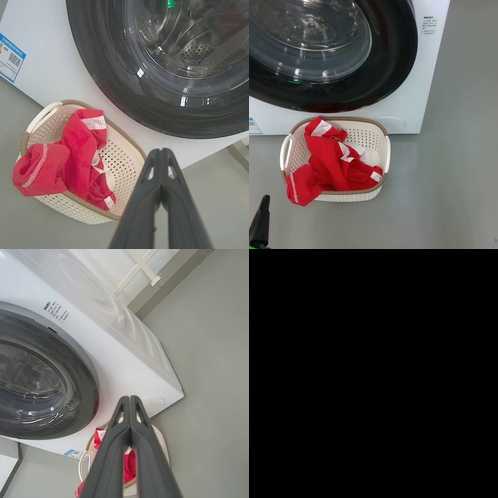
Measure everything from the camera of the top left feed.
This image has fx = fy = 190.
Prompt: Compute the depth of point 69,113 in camera coordinates.
Response: 0.522 meters.

Prompt: Estimate the distance that separates the door @ 207,57 and point 109,14.
Response: 0.218 meters.

Prompt: Determine the distance from point 198,91 to point 1,123.
Response: 0.501 meters.

Prompt: How far does the camera sit from point 66,163?
Response: 0.459 meters.

Prompt: Which of the two, the door @ 207,57 or point 1,123, is further from the camera?
Response: Point 1,123.

Prompt: What's the as-the-crow-flies distance from point 69,113 to point 66,163?
Response: 0.132 meters.

